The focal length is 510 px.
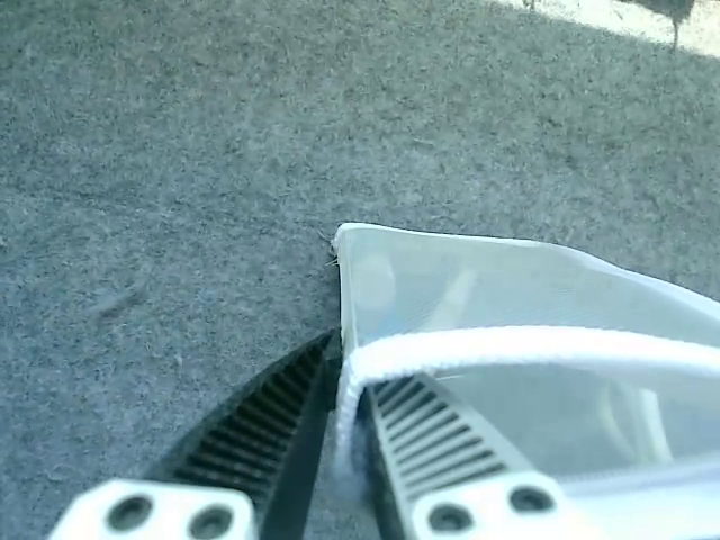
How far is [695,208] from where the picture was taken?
31.6cm

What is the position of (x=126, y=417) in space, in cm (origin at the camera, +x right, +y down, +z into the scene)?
(-12.9, 8.1, 28.1)

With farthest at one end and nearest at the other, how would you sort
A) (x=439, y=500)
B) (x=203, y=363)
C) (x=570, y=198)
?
(x=570, y=198)
(x=203, y=363)
(x=439, y=500)

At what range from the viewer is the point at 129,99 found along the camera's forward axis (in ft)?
0.98

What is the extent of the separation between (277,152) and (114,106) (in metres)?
0.10

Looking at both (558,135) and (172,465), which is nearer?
(172,465)

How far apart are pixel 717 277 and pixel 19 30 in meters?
0.45

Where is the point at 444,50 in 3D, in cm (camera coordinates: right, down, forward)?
(5.3, -13.7, 31.6)

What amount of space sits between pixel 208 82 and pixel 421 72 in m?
0.13

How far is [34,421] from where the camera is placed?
27.7cm

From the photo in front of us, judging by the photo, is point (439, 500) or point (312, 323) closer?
point (439, 500)

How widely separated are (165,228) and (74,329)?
7.4 cm

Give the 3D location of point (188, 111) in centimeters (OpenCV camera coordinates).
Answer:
(-10.2, -9.4, 30.1)

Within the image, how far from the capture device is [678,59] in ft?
1.07

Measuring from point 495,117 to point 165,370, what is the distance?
0.805ft

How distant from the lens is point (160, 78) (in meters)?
0.30

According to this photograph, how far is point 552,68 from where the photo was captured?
32.0cm

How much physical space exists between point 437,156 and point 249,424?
241 millimetres

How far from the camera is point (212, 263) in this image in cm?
29.3

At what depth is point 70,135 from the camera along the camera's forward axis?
0.29 m

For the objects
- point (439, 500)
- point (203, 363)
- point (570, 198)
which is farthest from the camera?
point (570, 198)

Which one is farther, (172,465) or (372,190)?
(372,190)

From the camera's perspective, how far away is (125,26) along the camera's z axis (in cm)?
30.5
